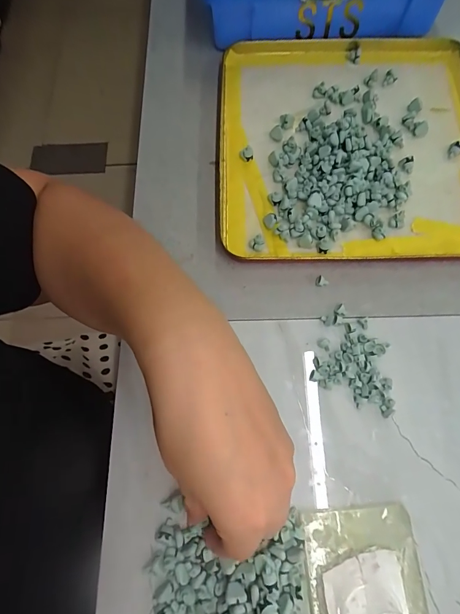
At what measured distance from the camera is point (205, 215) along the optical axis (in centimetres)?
31.6

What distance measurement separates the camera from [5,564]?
16.23 inches

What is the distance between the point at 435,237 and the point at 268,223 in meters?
0.135

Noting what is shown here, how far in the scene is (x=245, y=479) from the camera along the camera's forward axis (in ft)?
0.508

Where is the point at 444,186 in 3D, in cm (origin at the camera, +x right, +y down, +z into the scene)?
(18.6, -10.4, 31.3)

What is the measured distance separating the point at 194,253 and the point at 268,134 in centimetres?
13.8

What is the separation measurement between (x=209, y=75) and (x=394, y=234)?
9.52 inches

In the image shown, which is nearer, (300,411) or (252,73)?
(300,411)

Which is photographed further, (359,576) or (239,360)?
(359,576)

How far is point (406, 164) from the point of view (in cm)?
31.4

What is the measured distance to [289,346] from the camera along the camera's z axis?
0.894 feet

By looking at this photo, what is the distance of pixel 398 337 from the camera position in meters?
0.271

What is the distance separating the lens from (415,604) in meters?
0.209

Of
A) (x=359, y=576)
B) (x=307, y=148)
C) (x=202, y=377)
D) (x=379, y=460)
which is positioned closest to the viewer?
(x=202, y=377)

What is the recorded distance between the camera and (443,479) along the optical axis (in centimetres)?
23.7

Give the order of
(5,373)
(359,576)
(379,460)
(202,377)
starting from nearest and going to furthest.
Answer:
(202,377) → (359,576) → (379,460) → (5,373)

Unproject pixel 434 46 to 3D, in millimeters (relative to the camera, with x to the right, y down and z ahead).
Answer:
(199, -251, 356)

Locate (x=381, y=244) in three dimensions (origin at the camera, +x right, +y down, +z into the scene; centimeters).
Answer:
(12.3, -5.0, 29.2)

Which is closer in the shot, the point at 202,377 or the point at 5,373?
the point at 202,377

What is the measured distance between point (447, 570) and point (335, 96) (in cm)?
38.5

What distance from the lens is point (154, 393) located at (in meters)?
0.164

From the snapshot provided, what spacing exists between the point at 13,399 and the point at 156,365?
0.285 metres

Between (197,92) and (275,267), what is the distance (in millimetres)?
225
